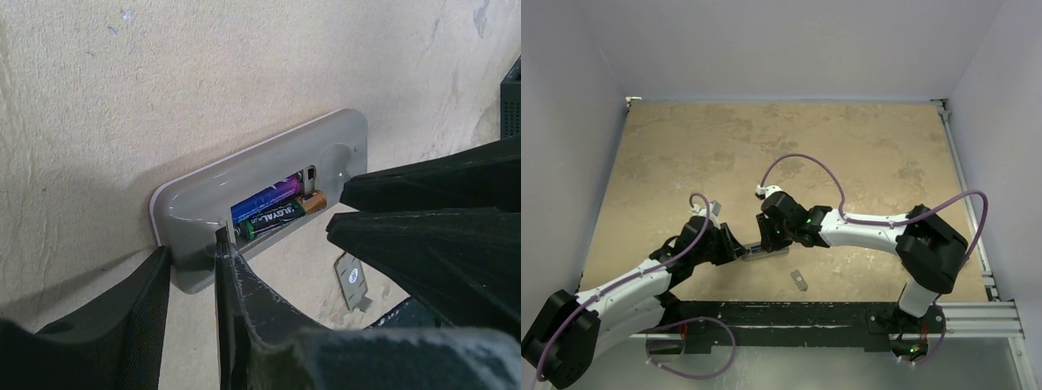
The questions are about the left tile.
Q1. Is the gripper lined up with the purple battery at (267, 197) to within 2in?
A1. Yes.

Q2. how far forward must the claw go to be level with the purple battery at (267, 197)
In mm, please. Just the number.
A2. 26

